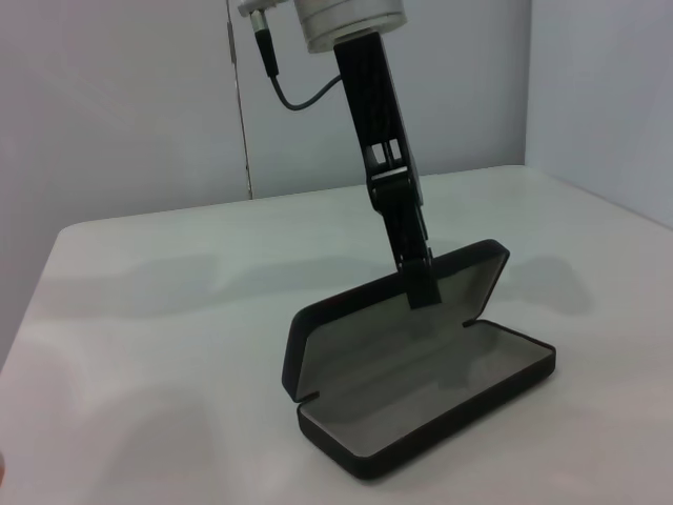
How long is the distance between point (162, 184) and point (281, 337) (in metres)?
0.364

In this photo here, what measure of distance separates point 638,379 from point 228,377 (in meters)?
0.276

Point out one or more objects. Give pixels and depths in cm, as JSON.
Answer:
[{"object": "case", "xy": [421, 368], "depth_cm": 43.4}]

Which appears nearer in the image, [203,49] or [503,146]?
[203,49]

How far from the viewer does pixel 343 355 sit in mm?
386

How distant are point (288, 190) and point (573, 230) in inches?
14.18

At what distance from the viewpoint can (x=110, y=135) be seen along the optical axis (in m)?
0.730

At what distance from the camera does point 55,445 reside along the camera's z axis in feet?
1.245

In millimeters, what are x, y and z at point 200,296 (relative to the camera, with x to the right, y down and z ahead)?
(-126, 37, 559)

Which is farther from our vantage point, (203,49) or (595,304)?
(203,49)

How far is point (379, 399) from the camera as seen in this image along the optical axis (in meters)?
0.402

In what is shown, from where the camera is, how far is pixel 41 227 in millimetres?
743

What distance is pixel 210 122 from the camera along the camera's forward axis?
30.11 inches

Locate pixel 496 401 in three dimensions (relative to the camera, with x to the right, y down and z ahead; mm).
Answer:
(96, 92, 401)

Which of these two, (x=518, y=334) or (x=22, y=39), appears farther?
(x=22, y=39)

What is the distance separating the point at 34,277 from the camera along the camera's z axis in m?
0.762

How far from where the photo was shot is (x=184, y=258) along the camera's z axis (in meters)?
0.639

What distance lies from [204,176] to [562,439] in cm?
55.1
